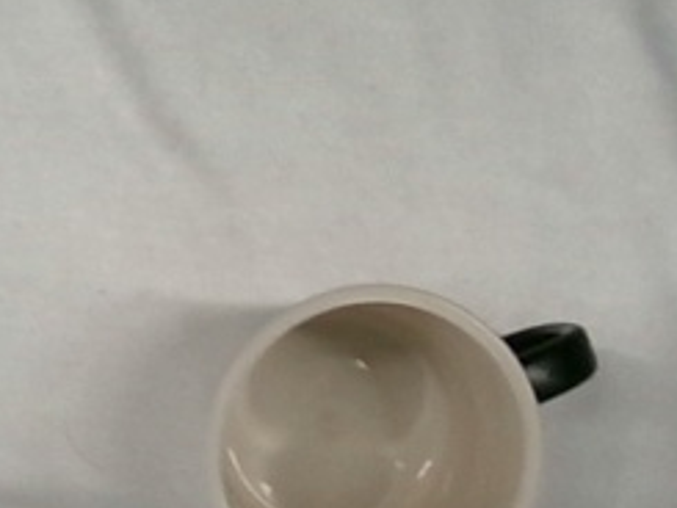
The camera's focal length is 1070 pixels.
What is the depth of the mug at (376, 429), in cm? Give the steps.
Actual span ~ 11.0 cm
Endpoints: (214, 429), (540, 429)
Apparent span = 540 - 214 = 326 px
Depth = focal length * actual span / apparent span = 1070 * 11.0 / 326 = 36.1 cm
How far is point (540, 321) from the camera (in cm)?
38.4
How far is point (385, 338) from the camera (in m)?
0.37
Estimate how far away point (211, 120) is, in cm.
37.0
